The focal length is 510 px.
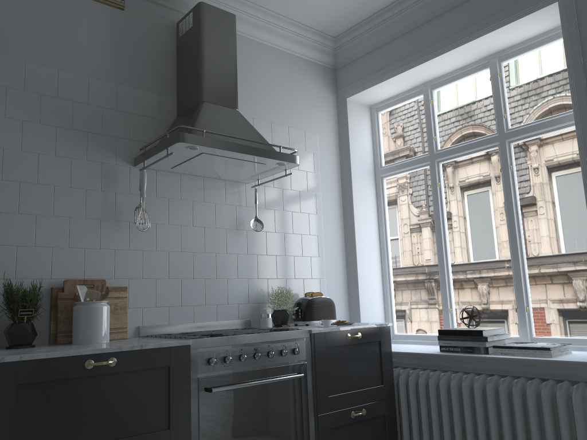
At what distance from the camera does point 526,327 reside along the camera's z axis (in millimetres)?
3285

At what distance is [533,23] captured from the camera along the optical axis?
3211 mm

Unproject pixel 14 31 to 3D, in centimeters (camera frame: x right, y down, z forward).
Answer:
(-150, -101, 273)

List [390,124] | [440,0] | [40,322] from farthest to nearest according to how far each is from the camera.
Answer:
[390,124]
[440,0]
[40,322]

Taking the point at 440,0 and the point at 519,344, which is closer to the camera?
the point at 519,344

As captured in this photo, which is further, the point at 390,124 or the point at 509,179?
the point at 390,124

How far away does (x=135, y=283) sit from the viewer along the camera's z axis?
2.94m

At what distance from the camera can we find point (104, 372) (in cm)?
216

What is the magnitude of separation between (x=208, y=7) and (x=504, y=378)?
2830mm

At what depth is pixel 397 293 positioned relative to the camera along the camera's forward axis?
4142 millimetres

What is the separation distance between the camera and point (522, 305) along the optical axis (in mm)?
3316

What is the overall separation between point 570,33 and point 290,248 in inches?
87.2

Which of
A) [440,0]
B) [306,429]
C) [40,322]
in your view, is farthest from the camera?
[440,0]

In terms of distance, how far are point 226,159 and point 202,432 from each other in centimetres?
147

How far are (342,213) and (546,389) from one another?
2.00 meters

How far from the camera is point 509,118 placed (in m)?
3.52

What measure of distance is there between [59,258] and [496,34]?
3007 millimetres

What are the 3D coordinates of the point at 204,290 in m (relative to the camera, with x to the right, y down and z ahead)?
(-0.57, 0.45, 3.23)

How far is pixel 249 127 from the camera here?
10.4ft

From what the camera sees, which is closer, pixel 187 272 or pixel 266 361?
pixel 266 361

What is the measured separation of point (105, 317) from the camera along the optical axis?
2554mm

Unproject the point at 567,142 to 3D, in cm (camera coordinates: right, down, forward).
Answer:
(173, -49, 321)

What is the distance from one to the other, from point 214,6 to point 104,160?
140cm
